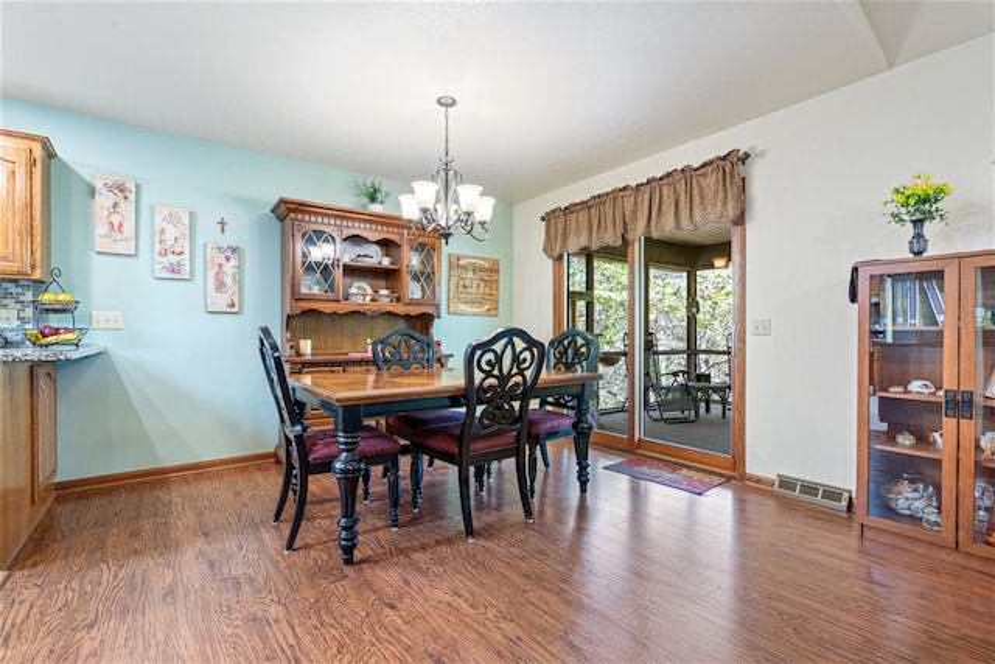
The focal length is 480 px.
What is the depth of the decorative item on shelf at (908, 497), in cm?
233.1
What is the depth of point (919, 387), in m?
2.312
